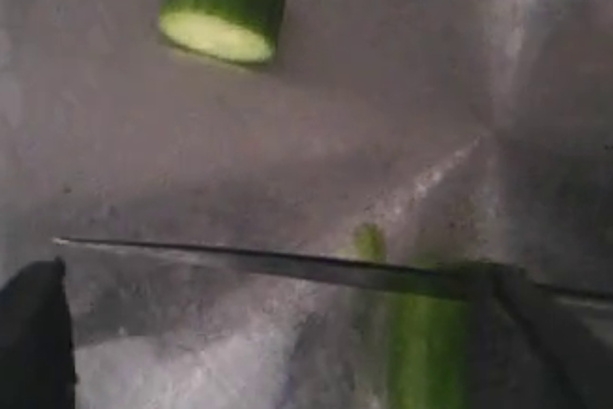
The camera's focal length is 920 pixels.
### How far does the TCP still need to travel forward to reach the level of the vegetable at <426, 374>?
1.2in in the pointing direction.

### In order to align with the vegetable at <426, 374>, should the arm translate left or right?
From what I can see, right.

